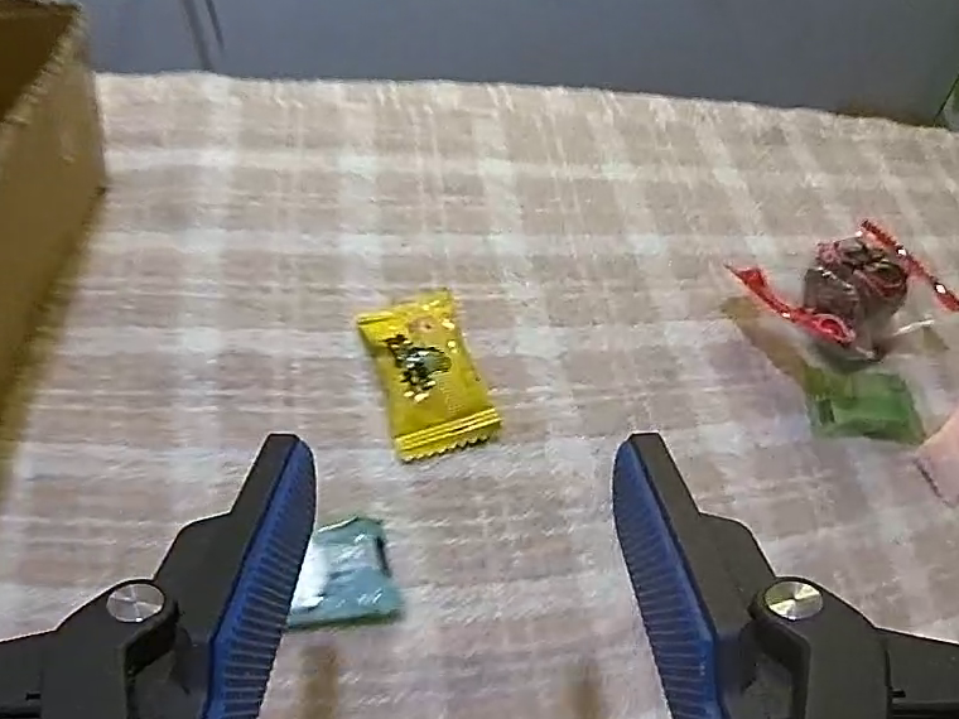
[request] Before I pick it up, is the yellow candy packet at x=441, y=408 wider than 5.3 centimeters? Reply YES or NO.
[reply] NO.
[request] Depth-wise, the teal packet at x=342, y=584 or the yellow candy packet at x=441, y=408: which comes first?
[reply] teal packet
